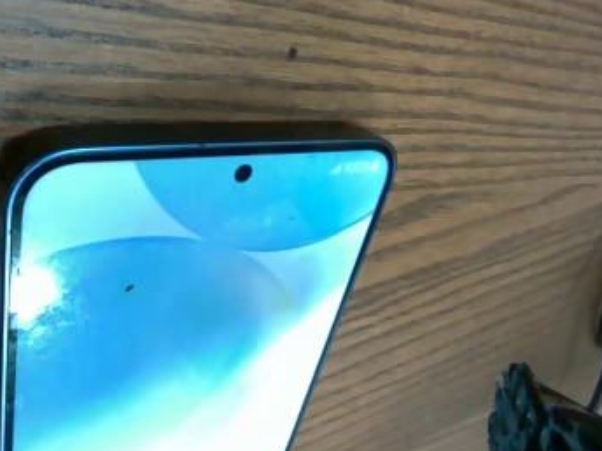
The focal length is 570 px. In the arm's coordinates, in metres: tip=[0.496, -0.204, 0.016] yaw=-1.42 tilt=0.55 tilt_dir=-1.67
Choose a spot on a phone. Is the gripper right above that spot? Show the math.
Phone: at (184, 233)
Going straight down, the gripper lands at: (179, 336)
Gap right in the picture ≈ 0.002 m
Gap up in the picture ≈ 0.024 m
Picture right, in the arm's axes = (cos(yaw), sin(yaw)) = (cos(-1.42), sin(-1.42)) = (0.150, -0.989)
Picture up, in the arm's axes = (-sin(yaw), cos(yaw)) = (0.989, 0.150)
Move = gap right × picture right + gap up × picture up = 0.002 × (0.150, -0.989) + 0.024 × (0.989, 0.150) = (0.024, 0.002) m
Goal = tip + move = (0.496, -0.204) + (0.024, 0.002) = (0.520, -0.202) m
Distance to move = √(0.024² + 0.002²) = 0.024 m
Lined up (within 0.02 m)? 0.024 ≥ 0.02, so no
